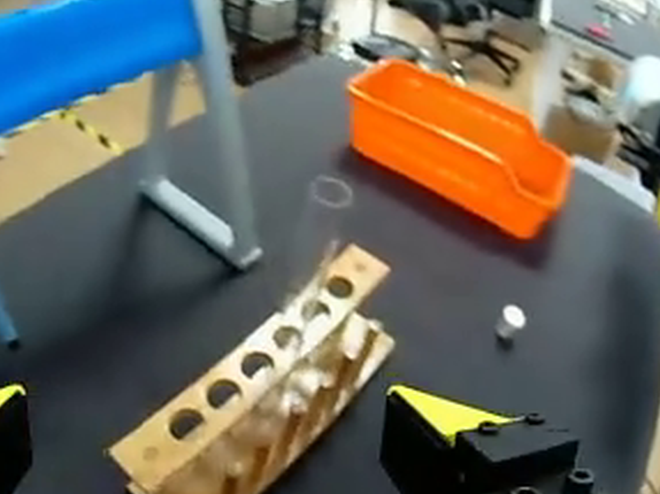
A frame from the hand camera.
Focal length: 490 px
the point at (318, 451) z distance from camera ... 14 inches
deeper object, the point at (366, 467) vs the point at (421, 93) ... The point at (421, 93)
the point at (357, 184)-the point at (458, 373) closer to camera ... The point at (458, 373)
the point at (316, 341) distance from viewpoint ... 13 inches
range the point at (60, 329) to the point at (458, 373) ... 14 inches
